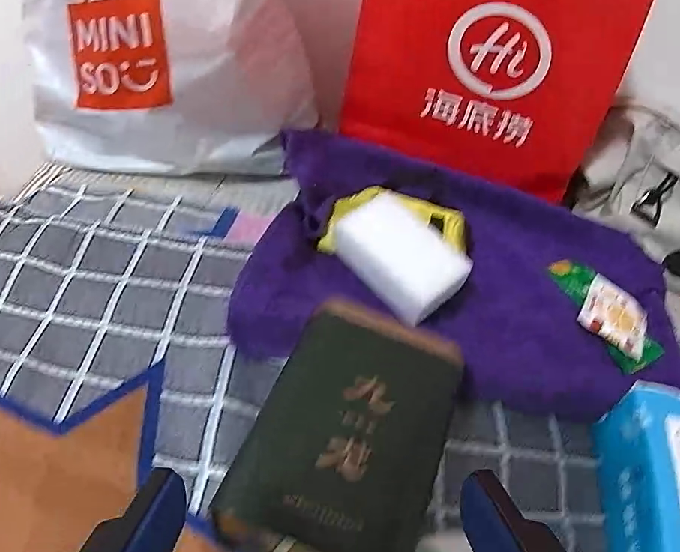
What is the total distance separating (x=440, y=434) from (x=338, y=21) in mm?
408

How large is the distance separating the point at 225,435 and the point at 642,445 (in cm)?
24.1

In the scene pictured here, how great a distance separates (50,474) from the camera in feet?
0.609

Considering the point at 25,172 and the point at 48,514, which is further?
the point at 25,172

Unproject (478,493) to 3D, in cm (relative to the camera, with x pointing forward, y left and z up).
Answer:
(9.7, -3.4, -5.0)

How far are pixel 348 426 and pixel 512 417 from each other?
14.3 centimetres

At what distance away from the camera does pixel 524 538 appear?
0.076m

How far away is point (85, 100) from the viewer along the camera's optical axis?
300 millimetres

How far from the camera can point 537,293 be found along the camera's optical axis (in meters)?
0.358

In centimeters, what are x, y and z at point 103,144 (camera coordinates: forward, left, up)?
(34.3, 19.5, 11.8)

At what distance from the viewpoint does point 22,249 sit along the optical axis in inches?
11.06

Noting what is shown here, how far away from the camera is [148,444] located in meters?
0.212

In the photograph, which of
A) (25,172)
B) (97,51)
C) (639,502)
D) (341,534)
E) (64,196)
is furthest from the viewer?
(25,172)

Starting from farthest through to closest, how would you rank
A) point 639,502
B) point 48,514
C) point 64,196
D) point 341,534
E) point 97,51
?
point 64,196
point 97,51
point 639,502
point 48,514
point 341,534

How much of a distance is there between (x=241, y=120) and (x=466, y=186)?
202 millimetres

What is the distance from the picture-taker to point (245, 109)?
1.083 feet

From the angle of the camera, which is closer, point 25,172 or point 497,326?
point 497,326

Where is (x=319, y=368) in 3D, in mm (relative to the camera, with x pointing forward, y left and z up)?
(196, 9, -40)

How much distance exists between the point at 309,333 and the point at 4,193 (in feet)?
2.152

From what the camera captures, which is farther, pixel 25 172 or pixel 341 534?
pixel 25 172

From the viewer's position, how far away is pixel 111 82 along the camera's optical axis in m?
0.283

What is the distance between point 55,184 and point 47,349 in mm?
174

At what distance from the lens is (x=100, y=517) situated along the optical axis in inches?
7.00
